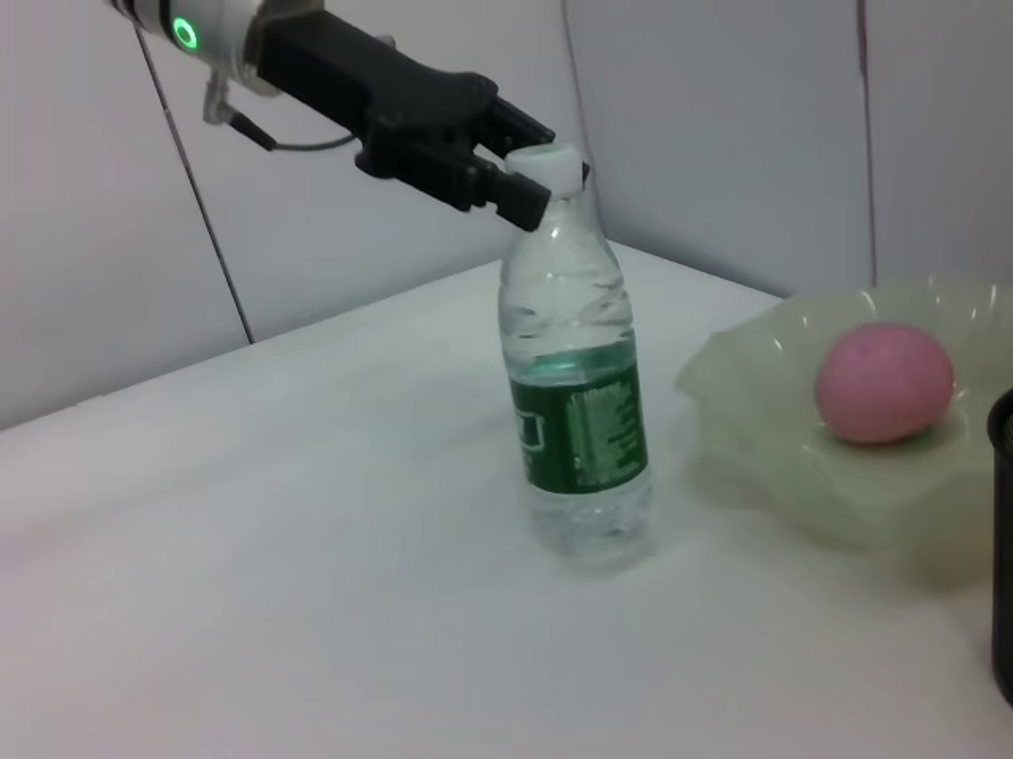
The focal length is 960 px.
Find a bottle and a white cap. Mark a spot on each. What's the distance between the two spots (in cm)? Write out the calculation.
Bottle: pixel (564, 301), depth ≈ 41.5 cm
White cap: pixel (554, 166), depth ≈ 40.7 cm
Offset in the image plane ≈ 5.7 cm
Depth offset = 41.5 − 40.7 = 0.8 cm
Total distance = √(offset in the image plane² + depth offset²) = √(5.7² + 0.8²) = 5.8 cm
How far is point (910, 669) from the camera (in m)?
0.367
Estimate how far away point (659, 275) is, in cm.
80.4
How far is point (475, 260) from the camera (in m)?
0.933
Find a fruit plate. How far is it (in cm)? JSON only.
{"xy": [912, 498], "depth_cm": 37.2}
